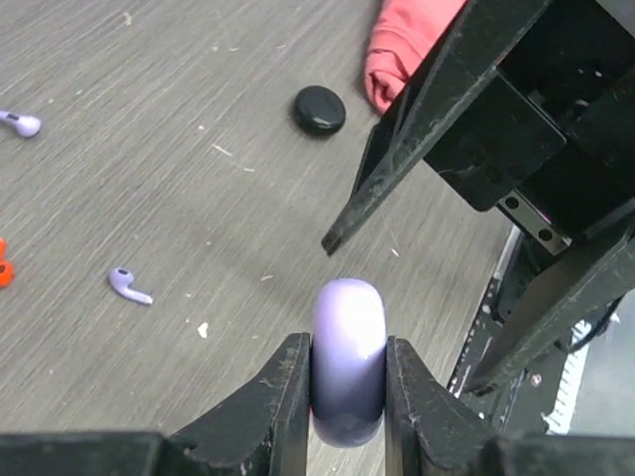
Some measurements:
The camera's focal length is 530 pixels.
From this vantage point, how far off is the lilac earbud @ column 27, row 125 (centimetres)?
It's roughly 35.4 cm from the lens.
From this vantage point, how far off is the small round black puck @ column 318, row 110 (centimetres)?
It's roughly 46.3 cm from the lens.
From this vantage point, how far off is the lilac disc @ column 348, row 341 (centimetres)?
It's roughly 13.4 cm from the lens.
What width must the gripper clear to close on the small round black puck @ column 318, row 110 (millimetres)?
My estimate is 48 mm.
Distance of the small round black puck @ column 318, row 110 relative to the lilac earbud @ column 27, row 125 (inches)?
Roughly 8.9 in.
